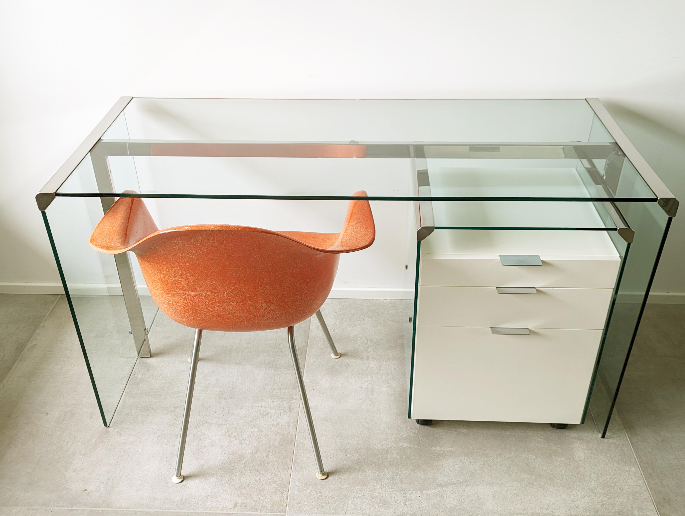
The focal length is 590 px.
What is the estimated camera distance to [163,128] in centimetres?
168

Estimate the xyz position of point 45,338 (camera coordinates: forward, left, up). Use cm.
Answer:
(195, 99, -27)

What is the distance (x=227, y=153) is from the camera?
1466 millimetres

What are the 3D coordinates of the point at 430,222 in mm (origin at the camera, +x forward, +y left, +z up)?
(1288, -192, 79)

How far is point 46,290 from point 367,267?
1.18 metres

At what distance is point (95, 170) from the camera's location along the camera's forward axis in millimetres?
1377

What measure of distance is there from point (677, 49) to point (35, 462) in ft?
6.62

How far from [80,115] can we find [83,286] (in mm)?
587

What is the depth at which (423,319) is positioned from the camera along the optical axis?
139 cm

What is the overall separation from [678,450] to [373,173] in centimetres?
108

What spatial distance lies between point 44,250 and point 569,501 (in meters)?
1.83

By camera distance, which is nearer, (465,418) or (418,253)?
(418,253)

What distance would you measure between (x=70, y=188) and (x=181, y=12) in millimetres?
632

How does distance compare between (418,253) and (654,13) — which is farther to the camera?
(654,13)

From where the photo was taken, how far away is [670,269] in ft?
6.59

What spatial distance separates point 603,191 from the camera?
1.22 meters

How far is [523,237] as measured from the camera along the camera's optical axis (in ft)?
4.46

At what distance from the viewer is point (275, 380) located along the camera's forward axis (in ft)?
5.78

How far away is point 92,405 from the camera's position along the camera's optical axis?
1.69 m

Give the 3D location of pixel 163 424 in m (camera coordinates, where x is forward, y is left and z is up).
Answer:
(1.63, 0.50, -0.46)

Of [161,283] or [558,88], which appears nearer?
[161,283]
